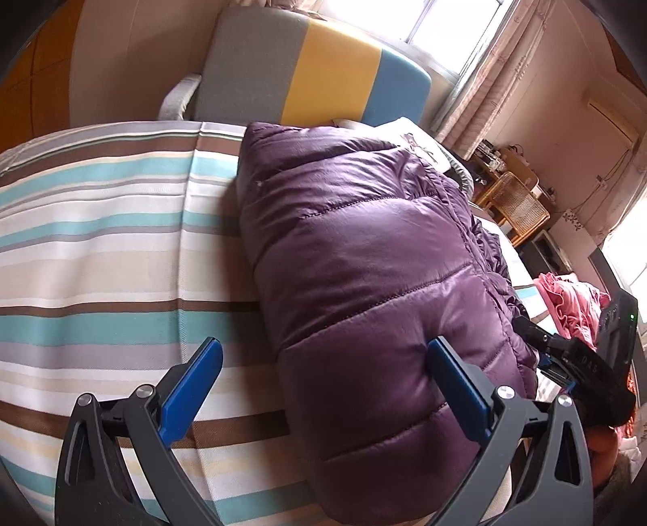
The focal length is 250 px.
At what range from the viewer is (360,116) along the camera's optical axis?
1017 millimetres

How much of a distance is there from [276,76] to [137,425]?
1119 millimetres

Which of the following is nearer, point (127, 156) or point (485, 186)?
point (127, 156)

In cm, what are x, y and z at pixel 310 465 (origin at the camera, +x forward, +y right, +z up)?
(9.6, -0.7, -9.8)

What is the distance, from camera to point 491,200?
4.335ft

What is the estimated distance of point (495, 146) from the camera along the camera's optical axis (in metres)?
1.628

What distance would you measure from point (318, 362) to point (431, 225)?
109 millimetres

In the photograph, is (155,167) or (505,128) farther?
(505,128)

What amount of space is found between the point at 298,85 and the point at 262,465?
1149 mm

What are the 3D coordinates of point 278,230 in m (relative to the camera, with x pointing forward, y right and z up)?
(0.144, -0.027, 0.024)

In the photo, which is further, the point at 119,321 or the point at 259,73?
the point at 259,73

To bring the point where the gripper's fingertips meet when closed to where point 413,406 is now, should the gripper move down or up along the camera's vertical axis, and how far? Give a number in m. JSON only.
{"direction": "down", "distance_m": 0.025}

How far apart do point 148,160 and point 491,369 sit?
0.377m

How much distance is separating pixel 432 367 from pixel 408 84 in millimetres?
1380

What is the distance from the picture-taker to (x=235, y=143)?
0.988 ft

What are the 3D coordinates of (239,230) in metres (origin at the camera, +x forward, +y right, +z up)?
(0.209, -0.074, 0.036)

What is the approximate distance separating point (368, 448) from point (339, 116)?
1.201 meters

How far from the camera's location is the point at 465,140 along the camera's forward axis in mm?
1331

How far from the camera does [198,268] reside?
170 millimetres

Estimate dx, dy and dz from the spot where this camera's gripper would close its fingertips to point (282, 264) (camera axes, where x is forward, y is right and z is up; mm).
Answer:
(4, -22, 38)

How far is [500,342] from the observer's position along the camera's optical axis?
0.398ft

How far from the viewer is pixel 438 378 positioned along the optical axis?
0.093m

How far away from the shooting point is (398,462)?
81mm

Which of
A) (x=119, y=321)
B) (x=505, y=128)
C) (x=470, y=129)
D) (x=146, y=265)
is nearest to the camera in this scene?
(x=119, y=321)

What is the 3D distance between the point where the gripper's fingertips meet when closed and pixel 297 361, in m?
0.024

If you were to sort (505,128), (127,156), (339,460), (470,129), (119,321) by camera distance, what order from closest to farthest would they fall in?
(339,460)
(119,321)
(127,156)
(470,129)
(505,128)

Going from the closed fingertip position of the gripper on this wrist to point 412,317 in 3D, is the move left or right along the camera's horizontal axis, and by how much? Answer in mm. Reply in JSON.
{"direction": "right", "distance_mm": 43}
